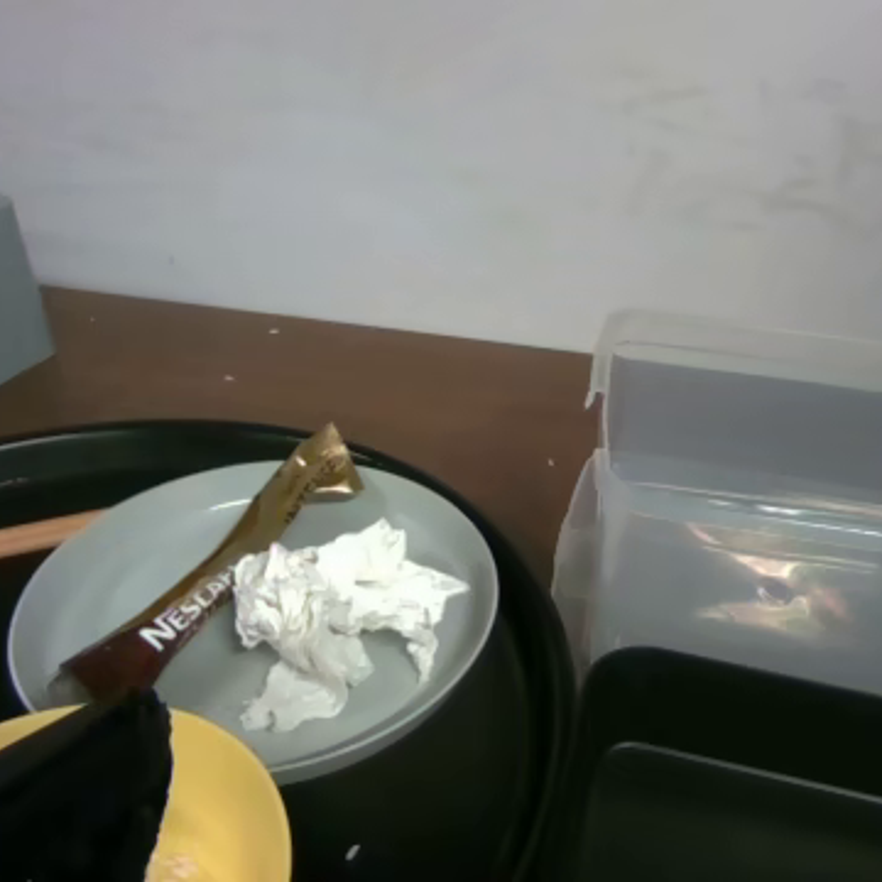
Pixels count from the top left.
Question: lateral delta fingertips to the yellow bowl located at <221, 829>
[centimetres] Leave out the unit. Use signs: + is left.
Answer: +8.7

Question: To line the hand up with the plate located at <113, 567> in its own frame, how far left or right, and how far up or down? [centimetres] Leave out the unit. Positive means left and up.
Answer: [+18.3, -11.7]

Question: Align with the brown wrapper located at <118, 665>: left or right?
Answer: left

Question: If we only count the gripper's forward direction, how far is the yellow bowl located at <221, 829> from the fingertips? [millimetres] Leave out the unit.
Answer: 77

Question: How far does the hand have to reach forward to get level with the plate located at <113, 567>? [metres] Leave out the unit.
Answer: 0.208

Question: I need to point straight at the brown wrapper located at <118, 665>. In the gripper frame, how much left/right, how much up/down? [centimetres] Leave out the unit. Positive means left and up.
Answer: [+14.8, -11.4]

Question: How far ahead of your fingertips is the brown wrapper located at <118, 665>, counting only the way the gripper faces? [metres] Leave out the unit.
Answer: 0.144

